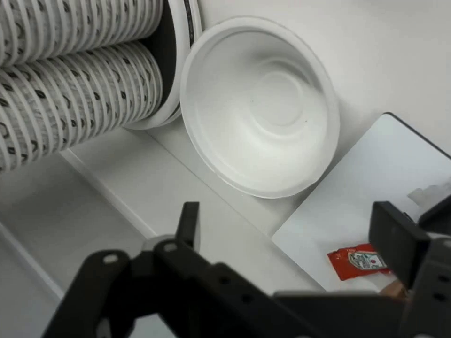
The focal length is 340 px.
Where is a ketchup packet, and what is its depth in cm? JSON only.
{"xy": [359, 260], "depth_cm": 34.2}
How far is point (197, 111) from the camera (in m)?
0.344
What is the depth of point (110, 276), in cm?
10.0
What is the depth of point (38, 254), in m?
0.341
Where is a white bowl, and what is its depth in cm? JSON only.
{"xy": [258, 107], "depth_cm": 34.2}
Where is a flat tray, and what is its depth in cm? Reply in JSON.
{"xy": [356, 188], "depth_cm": 31.5}
